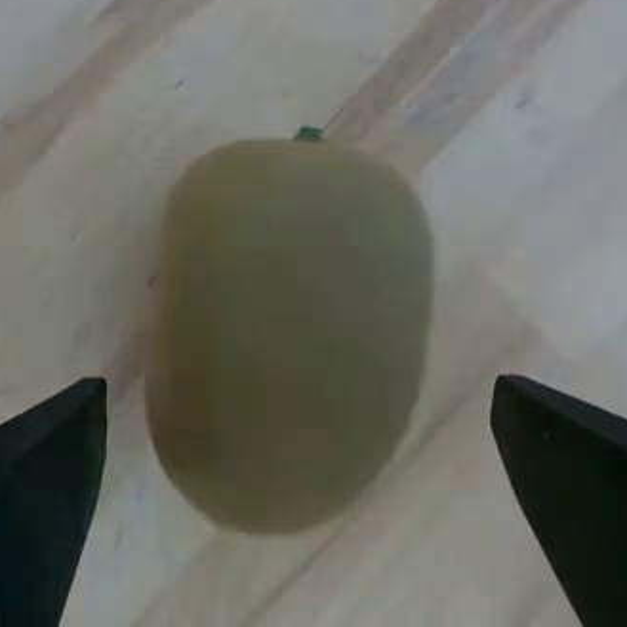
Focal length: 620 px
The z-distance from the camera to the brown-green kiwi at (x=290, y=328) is 3.5 inches.
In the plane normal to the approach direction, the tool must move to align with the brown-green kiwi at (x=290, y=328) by 0.1 inches left and 0.8 inches up.
